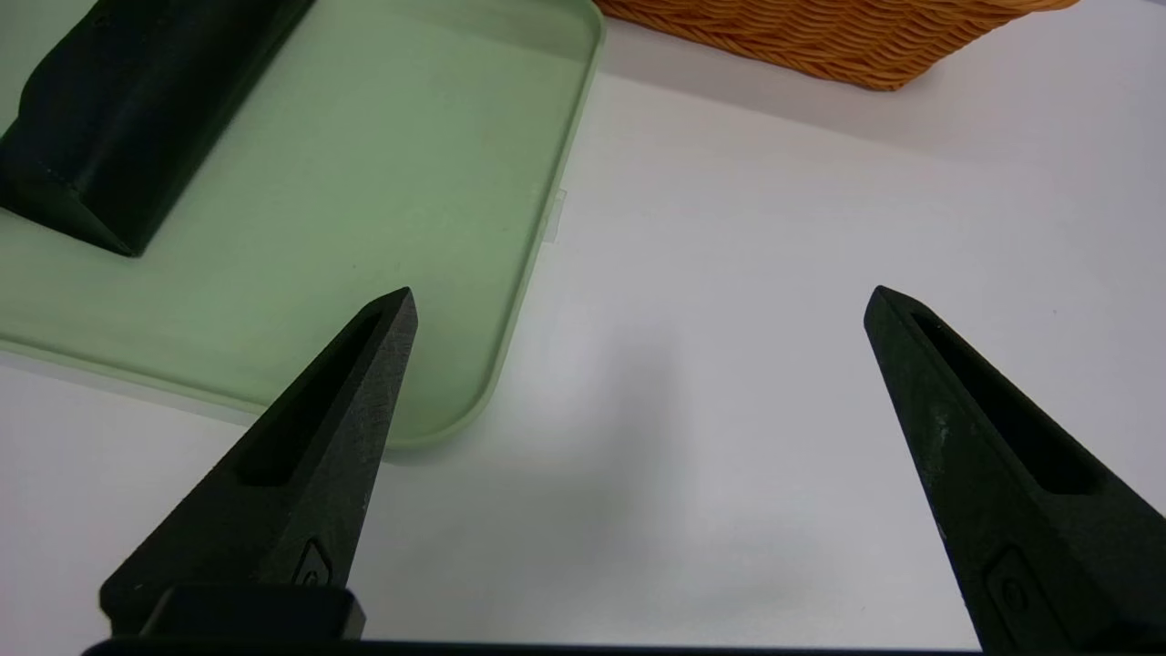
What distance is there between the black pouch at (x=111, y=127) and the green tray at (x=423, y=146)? 12.0cm.
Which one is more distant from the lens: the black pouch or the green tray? The green tray.
